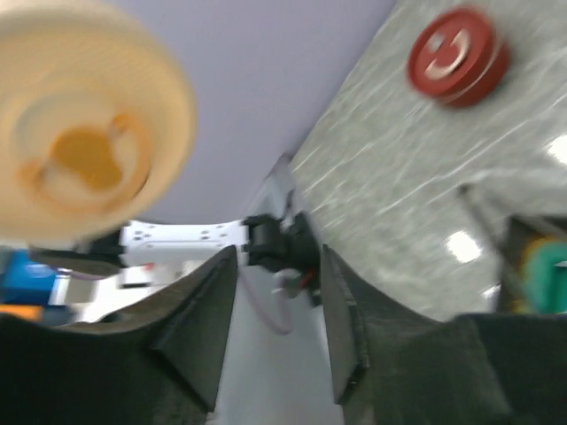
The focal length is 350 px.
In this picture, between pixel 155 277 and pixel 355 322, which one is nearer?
pixel 355 322

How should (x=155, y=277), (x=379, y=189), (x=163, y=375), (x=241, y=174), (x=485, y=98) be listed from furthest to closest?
1. (x=155, y=277)
2. (x=241, y=174)
3. (x=379, y=189)
4. (x=485, y=98)
5. (x=163, y=375)

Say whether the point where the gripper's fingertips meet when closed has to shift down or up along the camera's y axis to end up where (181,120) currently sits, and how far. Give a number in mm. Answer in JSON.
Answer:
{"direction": "up", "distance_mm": 64}

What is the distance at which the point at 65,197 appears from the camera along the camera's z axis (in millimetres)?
164

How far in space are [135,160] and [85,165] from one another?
2.3 cm

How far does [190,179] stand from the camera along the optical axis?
839 mm

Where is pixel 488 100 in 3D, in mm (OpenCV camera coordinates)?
(259, -144, 450)

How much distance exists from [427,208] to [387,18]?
41.9 centimetres

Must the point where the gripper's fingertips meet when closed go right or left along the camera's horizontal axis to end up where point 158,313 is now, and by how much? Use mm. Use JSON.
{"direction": "left", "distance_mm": 24}

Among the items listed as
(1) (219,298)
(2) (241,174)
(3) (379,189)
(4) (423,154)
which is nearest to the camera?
(1) (219,298)

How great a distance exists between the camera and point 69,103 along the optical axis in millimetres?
142

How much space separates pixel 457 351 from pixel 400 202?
52.1cm

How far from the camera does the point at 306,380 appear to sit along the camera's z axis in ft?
1.966

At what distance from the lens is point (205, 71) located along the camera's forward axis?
2.229ft

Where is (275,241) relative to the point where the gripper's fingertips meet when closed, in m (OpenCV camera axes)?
(-0.018, 0.032, 0.425)

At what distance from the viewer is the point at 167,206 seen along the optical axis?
878 millimetres

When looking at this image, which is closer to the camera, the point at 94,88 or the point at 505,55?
the point at 94,88

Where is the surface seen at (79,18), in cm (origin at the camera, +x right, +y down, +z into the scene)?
(-7.6, -6.9, 12.3)

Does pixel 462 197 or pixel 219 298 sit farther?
pixel 462 197

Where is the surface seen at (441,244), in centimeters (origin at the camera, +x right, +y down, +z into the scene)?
(19.9, 4.5, 45.6)

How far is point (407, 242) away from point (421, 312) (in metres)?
0.100

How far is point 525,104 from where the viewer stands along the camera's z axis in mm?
410

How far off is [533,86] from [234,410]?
80.9cm

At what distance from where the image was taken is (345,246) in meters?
0.607

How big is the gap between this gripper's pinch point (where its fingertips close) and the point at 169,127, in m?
0.087

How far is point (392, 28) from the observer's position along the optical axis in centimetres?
64.5
